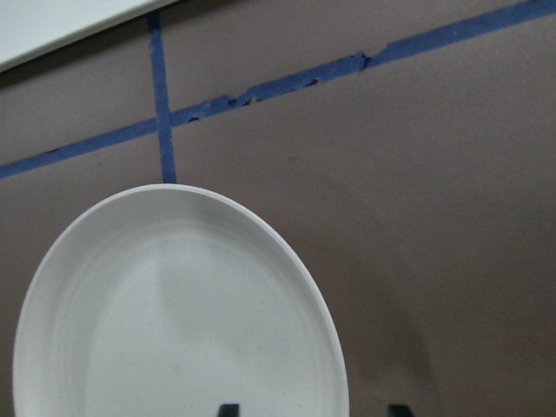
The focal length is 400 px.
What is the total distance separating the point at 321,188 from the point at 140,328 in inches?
5.30

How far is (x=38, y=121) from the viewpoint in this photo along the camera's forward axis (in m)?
0.29

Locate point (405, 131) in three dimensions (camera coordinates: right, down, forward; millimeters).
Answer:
(62, -37, 197)

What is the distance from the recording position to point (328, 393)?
18.6cm

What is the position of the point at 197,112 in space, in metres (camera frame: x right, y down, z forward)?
(-0.049, -0.057, 0.242)

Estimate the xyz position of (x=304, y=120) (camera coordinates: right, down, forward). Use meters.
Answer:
(0.014, -0.047, 0.217)

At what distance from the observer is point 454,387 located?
17.8 centimetres

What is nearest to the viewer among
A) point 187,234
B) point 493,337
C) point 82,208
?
point 493,337

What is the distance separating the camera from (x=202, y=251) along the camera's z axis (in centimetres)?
22.6

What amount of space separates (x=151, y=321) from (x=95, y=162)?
11.3cm

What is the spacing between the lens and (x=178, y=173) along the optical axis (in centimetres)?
24.2

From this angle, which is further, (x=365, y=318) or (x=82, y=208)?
(x=82, y=208)

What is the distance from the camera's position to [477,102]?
187mm

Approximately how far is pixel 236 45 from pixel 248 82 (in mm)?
25

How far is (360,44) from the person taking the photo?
8.26 inches

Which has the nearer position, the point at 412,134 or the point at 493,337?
the point at 493,337

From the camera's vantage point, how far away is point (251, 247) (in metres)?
0.21

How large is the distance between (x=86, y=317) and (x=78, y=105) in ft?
0.47

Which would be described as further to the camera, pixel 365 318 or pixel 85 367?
pixel 85 367

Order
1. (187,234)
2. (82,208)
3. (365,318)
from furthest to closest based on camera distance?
(82,208), (187,234), (365,318)

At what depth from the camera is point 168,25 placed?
25.7 centimetres

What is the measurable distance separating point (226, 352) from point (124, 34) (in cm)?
21.5

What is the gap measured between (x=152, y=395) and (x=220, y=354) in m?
0.05
